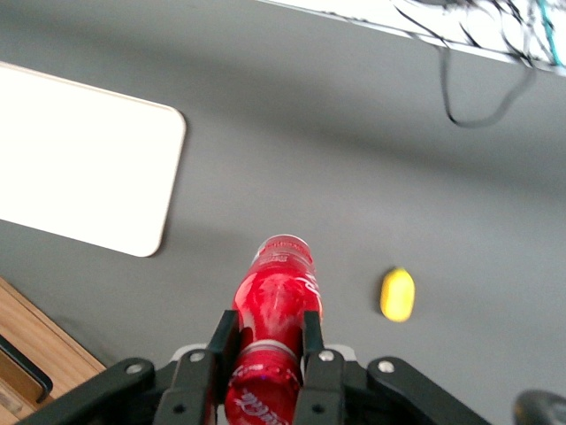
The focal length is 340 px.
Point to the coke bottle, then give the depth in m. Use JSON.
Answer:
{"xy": [276, 310], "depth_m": 0.155}

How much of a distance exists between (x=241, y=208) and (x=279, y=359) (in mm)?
480

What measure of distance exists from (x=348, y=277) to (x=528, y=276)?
31.2 centimetres

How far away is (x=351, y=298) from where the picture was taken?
0.605 metres

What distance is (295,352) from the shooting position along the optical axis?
0.447 feet

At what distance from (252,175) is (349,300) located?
0.916ft

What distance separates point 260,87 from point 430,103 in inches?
11.20

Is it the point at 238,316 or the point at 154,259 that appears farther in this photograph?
the point at 154,259

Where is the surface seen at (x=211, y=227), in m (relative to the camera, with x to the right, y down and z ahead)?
(-0.133, 0.025, 0.602)

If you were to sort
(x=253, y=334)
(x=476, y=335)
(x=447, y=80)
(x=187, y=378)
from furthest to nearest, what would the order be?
(x=476, y=335), (x=447, y=80), (x=253, y=334), (x=187, y=378)

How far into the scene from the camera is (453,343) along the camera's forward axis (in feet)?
1.992

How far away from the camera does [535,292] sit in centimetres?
59.2

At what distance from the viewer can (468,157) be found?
0.571 metres

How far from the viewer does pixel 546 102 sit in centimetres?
55.7

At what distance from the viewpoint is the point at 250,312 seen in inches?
6.18

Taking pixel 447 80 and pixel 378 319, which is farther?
pixel 378 319

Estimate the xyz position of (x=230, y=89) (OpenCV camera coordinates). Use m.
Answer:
(-0.096, -0.208, 0.574)

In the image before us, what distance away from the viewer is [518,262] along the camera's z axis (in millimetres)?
587
